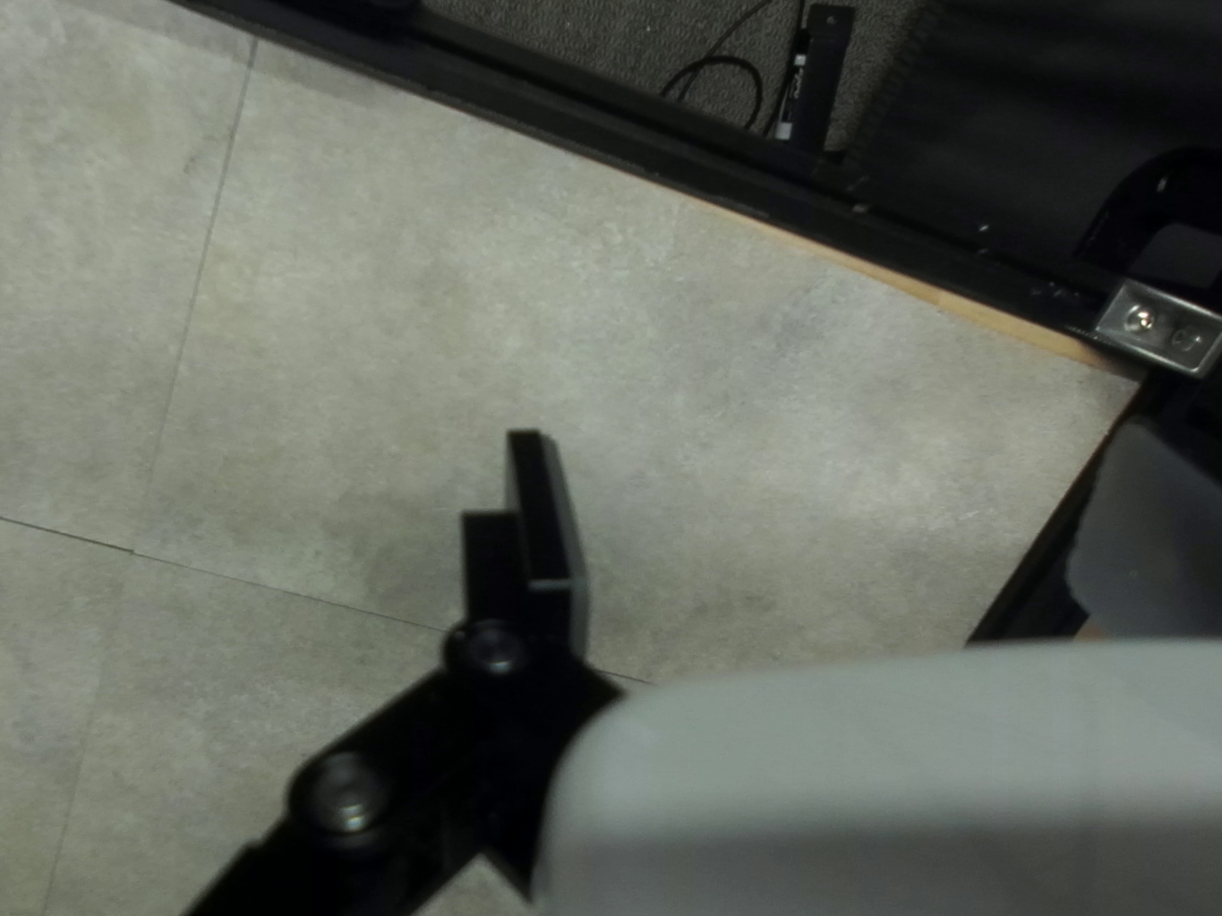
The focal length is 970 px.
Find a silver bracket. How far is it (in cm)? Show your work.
Pixel: (1155, 324)
Endpoints: (1152, 361), (1178, 297)
Size in the image = √((1178 − 1152)² + (361 − 297)²) = 69 px
Actual size ≈ 2.1 cm
Depth = focal length × actual size ÷ size in the image = 970 × 2.1 ÷ 69 = 29.5 cm
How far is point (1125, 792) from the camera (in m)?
0.070
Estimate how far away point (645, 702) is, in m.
0.081
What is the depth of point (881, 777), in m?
0.072
